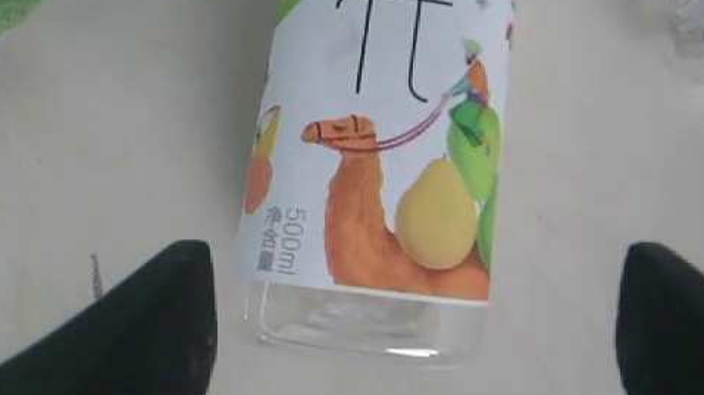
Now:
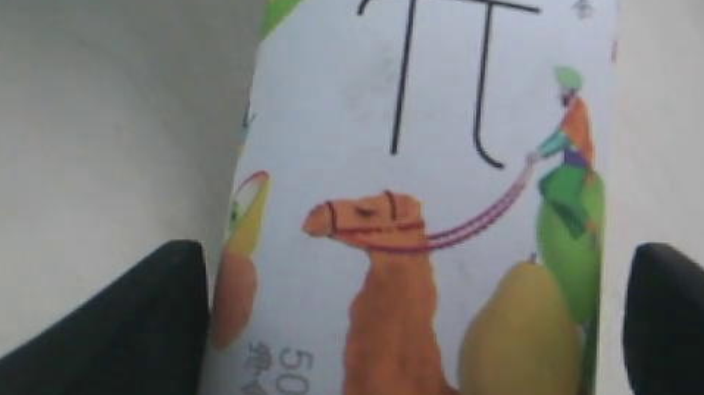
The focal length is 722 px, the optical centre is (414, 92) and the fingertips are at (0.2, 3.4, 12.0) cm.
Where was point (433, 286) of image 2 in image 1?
[380, 172]
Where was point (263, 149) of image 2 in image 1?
[277, 92]
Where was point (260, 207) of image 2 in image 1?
[275, 128]
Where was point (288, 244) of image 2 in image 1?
[291, 148]
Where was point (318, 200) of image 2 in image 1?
[310, 121]
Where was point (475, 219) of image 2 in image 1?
[408, 132]
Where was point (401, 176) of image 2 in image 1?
[362, 106]
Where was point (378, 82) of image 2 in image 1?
[348, 49]
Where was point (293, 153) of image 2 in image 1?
[295, 93]
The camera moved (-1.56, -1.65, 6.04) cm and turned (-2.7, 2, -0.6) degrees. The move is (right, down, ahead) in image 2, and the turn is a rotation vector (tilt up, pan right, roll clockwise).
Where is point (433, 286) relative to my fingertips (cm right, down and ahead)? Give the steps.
Same point in image 1: (380, 172)
Lens distortion: small
Corrected for the turn = (380, 172) rotated by (2.7, -2, 0.6) degrees = (354, 137)
Shift in y = 137 - 286 = -149 px
Pixels from centre = 137 - 92 = 45 px
Depth = (focal length * move down - pixels from centre * move ahead) / shift = (722 * (-1.65) - 45 * 6.04) / (-149) = (-1191.3 - 271.8) / (-149) = -1463.1 / (-149) = 9.8 cm
Right of the camera = (x - centre x) * depth / focal length = (433 - 414) * 9.8 / 722 = 0.3 cm
Down from the camera = (y - centre y) * depth / focal length = (286 - 92) * 9.8 / 722 = 2.6 cm
Offset = (right, down, depth) - fingertips = (0.3, 2.6, 9.8) - (0.2, 3.4, 12.0) = (0.1, -0.8, -2.2) cm
If I closed now, would that point be between the fingertips? maybe
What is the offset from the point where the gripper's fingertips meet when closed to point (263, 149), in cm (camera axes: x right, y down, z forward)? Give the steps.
Same point in image 1: (277, 92)
Lens distortion: small
Corrected for the turn = (277, 92) rotated by (2.7, -2, 0.6) degrees = (251, 56)
Shift in y = 56 - 149 = -93 px
Pixels from centre = 56 - 92 = -36 px
Depth = (focal length * move down - pixels from centre * move ahead) / shift = (722 * (-1.65) - (-36) * 6.04) / (-93) = (-1191.3 - (-217.44)) / (-93) = -973.86 / (-93) = 10.5 cm
Right of the camera = (x - centre x) * depth / focal length = (263 - 414) * 10.5 / 722 = -2.2 cm
Down from the camera = (y - centre y) * depth / focal length = (149 - 92) * 10.5 / 722 = 0.8 cm
Offset = (right, down, depth) - fingertips = (-2.2, 0.8, 10.5) - (0.2, 3.4, 12.0) = (-2.4, -2.6, -1.5) cm
If I closed now, would that point be between the fingertips? no
